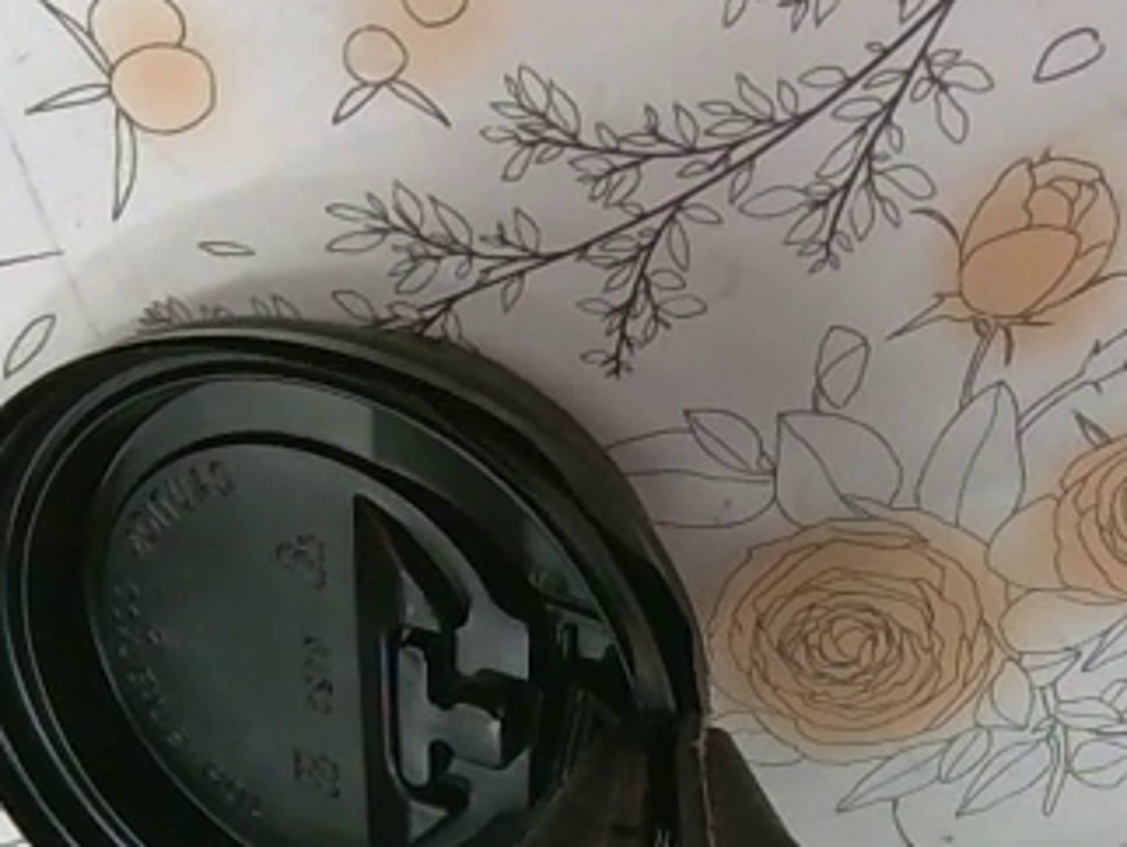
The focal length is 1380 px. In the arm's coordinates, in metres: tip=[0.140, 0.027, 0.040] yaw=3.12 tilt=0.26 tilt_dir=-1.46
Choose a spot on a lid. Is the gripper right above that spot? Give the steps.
Lid: pixel (306, 596)
Going straight down, the gripper lands at: (664, 748)
Error right in the image ≈ -0.043 m
Error up in the image ≈ 0.007 m
Image right, in the arm's axes = (cos(yaw), sin(yaw)) = (cos(3.12), sin(3.12)) = (-1.000, 0.022)
Image up, in the arm's axes = (-sin(yaw), cos(yaw)) = (-0.022, -1.000)
Move = error right · image right + error up · image up = -0.043 · (-1.000, 0.022) + 0.007 · (-0.022, -1.000) = (0.043, -0.008) m
Target = tip + move = (0.140, 0.027) + (0.043, -0.008) = (0.183, 0.019) m
Length of the move = √(0.043² + (-0.008)²) = 0.044 m
Lined up (within 0.02 m)? 0.044 ≥ 0.02, so no
